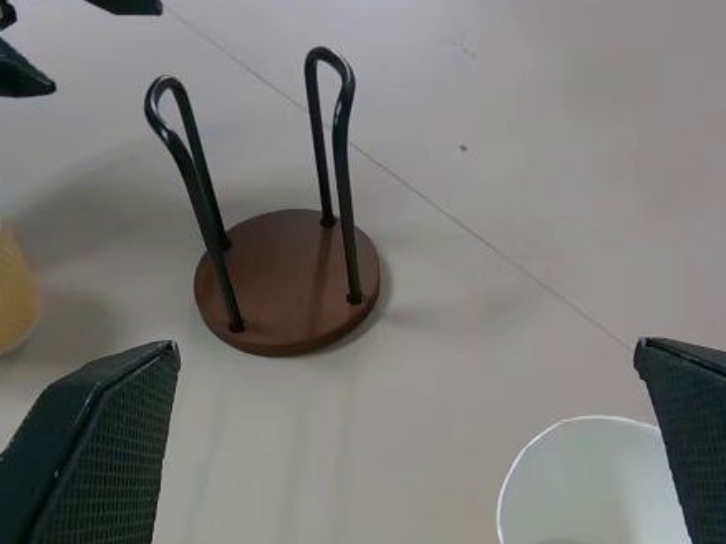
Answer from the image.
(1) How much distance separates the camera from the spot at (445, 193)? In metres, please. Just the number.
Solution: 0.42
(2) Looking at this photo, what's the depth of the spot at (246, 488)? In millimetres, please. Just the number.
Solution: 286
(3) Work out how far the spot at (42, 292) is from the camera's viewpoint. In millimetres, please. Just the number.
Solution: 366
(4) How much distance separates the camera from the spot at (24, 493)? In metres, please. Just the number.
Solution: 0.06
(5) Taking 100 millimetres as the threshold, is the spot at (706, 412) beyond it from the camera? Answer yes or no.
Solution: no
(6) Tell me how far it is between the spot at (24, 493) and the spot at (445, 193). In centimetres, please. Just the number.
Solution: 37
